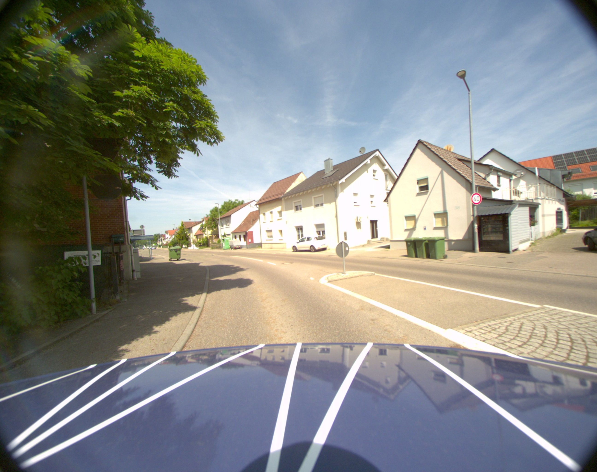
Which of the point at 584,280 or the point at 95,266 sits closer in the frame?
the point at 95,266

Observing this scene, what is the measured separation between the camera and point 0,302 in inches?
142

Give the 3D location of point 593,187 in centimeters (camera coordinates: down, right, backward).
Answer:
(-704, 4036, -2883)

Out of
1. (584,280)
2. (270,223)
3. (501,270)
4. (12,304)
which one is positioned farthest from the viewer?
(270,223)

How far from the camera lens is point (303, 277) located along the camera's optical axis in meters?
8.91

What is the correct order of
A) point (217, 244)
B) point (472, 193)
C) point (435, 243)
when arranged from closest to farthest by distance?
point (435, 243), point (472, 193), point (217, 244)

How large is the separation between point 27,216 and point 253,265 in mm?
9979

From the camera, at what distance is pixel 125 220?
342 inches

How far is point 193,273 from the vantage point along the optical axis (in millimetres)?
12140

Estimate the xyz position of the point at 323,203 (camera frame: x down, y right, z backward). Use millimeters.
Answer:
(-3398, 2262, -20386)

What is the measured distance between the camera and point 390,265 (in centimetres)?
1022

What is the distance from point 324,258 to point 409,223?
6375mm

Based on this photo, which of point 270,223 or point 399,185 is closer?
point 399,185

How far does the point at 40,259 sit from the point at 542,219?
23718mm

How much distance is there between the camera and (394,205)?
600 inches

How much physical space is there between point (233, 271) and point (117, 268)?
5.08 meters

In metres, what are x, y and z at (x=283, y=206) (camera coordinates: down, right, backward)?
(-3.87, -1.91, -25.24)

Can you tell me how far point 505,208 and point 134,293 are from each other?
16.6m

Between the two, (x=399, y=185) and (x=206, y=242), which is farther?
(x=206, y=242)

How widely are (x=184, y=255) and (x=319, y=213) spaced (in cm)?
2072

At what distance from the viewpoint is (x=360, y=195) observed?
20450 mm

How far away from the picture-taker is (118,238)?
8.40 metres

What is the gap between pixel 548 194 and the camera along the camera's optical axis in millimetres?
14358
